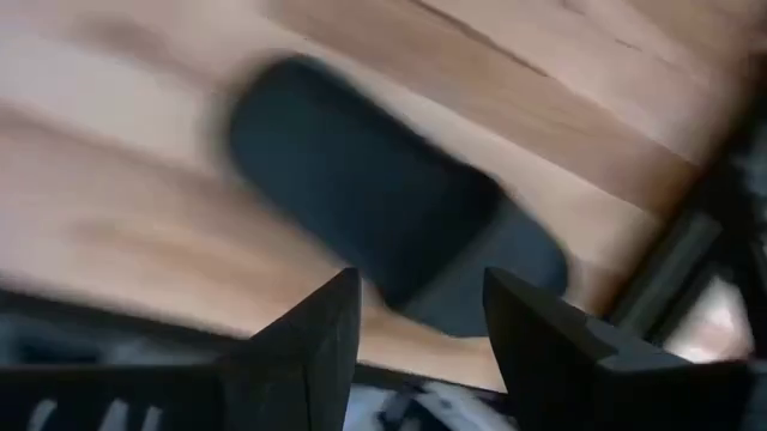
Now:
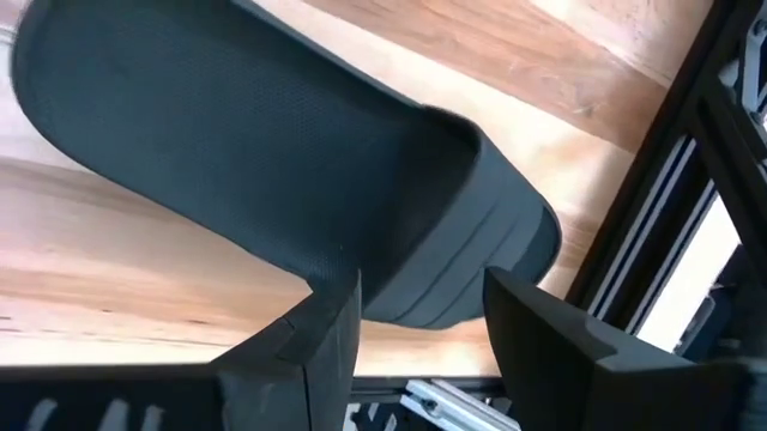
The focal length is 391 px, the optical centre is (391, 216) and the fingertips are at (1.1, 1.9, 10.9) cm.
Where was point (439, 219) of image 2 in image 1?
[466, 246]
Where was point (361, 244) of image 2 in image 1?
[411, 260]
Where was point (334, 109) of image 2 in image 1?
[409, 158]
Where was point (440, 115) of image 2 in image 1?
[478, 172]
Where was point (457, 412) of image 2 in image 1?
[469, 414]
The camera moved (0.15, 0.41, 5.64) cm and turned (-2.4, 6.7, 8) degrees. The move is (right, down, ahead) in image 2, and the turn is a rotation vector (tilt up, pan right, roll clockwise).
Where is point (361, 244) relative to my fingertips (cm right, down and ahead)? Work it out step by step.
In image 1: (411, 260)
Lens distortion: small
With the camera's turn undone = (411, 260) rotated by (2.4, -6.7, -8) degrees = (370, 244)
Parallax in x = 370 - 361 = 9 px, too small to triangulate
Depth by eye ≈ 19.4 cm
Right of the camera = (x - centre x) · depth / focal length = (361 - 391) · 19.4 / 391 = -1.5 cm
Down from the camera = (y - centre y) · depth / focal length = (244 - 216) · 19.4 / 391 = 1.4 cm
From the fingertips = (right, down, depth) - fingertips = (-1.5, 1.4, 19.4) - (1.1, 1.9, 10.9) = (-2.6, -0.5, 8.5) cm
Is that point where the fingertips would close? no
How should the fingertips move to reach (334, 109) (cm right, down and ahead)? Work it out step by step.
In image 1: (409, 158)
Lens distortion: small
With the camera's turn undone = (409, 158) rotated by (2.4, -6.7, -8) degrees = (354, 142)
Parallax in y = 142 - 109 = 33 px
Pixels from centre = 142 - 216 = -74 px
Depth = (focal length · move down - pixels from centre · move ahead) / parallax = (391 · 0.41 - (-74) · 5.64) / 33 = (160.31 - (-417.36)) / 33 = 577.67 / 33 = 17.5 cm
Right of the camera = (x - centre x) · depth / focal length = (334 - 391) · 17.5 / 391 = -2.6 cm
Down from the camera = (y - centre y) · depth / focal length = (109 - 216) · 17.5 / 391 = -4.8 cm
From the fingertips = (right, down, depth) - fingertips = (-2.6, -4.8, 17.5) - (1.1, 1.9, 10.9) = (-3.7, -6.7, 6.6) cm
Is that point where the fingertips would close? no
